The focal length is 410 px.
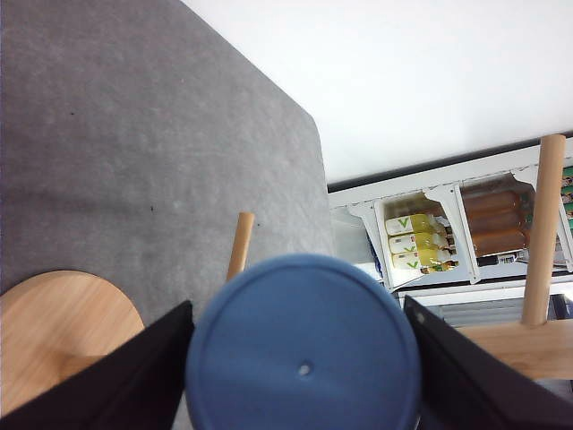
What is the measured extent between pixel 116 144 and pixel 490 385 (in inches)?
15.36

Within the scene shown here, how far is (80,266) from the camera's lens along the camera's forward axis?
0.332 metres

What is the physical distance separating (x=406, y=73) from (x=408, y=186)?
2.683ft

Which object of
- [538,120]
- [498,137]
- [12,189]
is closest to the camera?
[12,189]

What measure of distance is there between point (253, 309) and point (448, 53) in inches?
31.75

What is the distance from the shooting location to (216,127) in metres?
0.563

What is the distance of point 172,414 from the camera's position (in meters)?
0.104

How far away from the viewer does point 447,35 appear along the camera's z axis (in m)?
0.721

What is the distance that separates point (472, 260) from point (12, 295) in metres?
1.420

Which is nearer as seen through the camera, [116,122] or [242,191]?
[116,122]

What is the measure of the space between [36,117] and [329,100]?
25.96 inches

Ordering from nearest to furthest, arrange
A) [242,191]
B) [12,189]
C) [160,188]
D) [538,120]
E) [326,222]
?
[12,189]
[160,188]
[242,191]
[326,222]
[538,120]

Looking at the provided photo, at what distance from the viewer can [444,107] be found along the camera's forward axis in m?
1.017

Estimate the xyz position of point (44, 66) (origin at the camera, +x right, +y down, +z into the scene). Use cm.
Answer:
(-20.9, -12.1, 33.5)

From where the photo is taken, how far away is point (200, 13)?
57.4 centimetres

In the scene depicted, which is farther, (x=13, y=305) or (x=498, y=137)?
(x=498, y=137)

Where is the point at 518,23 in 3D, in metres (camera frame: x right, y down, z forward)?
(0.385, -0.333, 0.712)

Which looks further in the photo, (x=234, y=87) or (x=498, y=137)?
(x=498, y=137)

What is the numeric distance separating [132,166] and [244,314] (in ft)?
1.136

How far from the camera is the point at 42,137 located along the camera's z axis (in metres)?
0.323

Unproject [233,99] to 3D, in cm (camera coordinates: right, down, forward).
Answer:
(-9.9, -17.5, 62.1)

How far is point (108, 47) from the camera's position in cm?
40.6

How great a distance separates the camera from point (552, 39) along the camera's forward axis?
2.551 ft
